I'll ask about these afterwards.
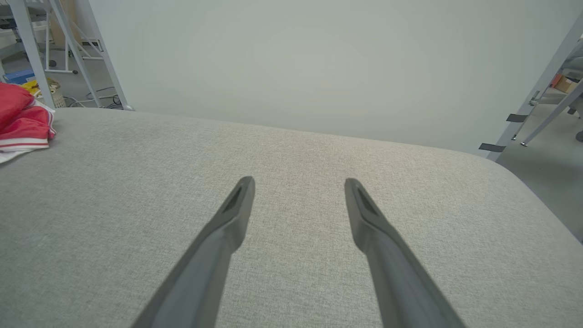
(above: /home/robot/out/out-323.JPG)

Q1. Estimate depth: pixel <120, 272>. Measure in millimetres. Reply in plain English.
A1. The range from the camera to pixel <120, 272> is 205 mm.

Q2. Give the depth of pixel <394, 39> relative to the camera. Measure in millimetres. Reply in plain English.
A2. Pixel <394, 39> has a depth from the camera of 496 mm.

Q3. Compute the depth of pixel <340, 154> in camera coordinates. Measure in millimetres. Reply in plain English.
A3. Looking through the camera, pixel <340, 154> is about 385 mm away.

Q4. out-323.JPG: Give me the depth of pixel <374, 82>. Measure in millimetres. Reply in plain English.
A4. Looking through the camera, pixel <374, 82> is about 560 mm away.

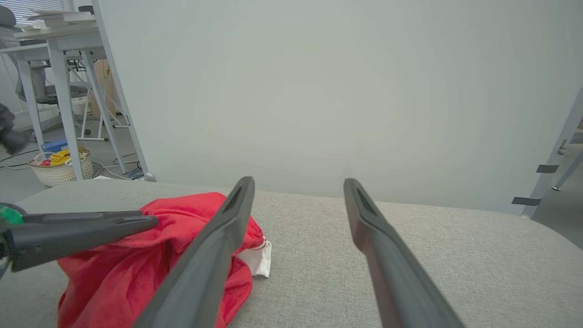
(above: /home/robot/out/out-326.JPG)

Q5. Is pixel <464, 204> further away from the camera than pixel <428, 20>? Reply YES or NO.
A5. YES.

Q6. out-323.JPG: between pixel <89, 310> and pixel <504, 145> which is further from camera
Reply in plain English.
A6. Comparing pixel <504, 145> and pixel <89, 310>, the more distant object is pixel <504, 145>.

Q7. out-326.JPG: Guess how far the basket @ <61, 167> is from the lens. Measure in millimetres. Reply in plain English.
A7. Relative to the camera, the basket @ <61, 167> sits at a depth of 1165 mm.

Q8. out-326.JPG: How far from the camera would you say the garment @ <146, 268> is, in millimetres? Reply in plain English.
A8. The camera sees the garment @ <146, 268> at a depth of 185 mm.

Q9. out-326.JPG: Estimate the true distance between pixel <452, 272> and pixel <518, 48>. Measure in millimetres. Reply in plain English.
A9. As the crow flies, pixel <452, 272> to pixel <518, 48> is 469 mm.

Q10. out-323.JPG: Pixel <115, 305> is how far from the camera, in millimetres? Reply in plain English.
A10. The camera sees pixel <115, 305> at a depth of 185 mm.

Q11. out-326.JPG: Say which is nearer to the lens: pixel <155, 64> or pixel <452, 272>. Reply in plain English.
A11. Between pixel <155, 64> and pixel <452, 272>, the lens is nearest to pixel <452, 272>.

